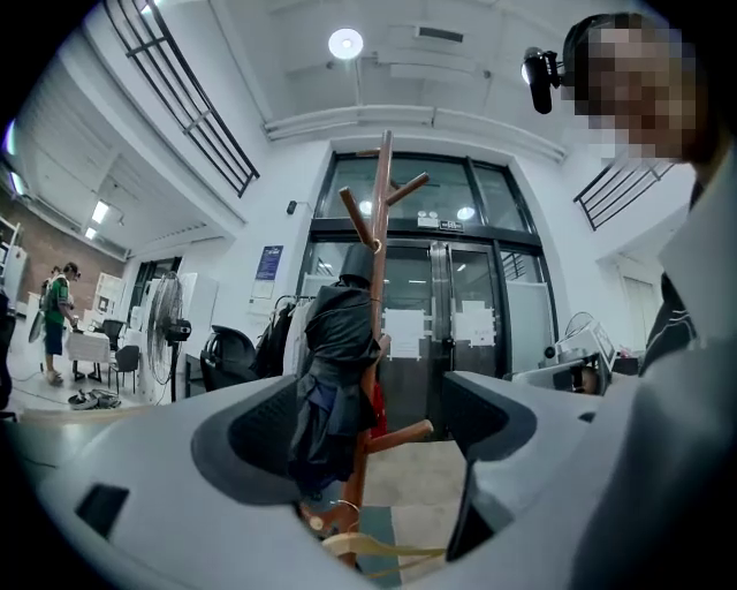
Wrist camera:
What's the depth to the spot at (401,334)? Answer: It's 6 feet away.
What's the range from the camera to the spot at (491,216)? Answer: The camera is 7 feet from the spot at (491,216).
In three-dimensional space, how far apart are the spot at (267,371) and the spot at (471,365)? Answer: Looks like 7 feet.
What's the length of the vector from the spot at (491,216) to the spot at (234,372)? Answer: It's about 11 feet.
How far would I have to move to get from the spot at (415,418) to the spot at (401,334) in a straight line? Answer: That's roughly 3 feet.
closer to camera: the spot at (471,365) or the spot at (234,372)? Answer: The spot at (234,372) is the nearer one.
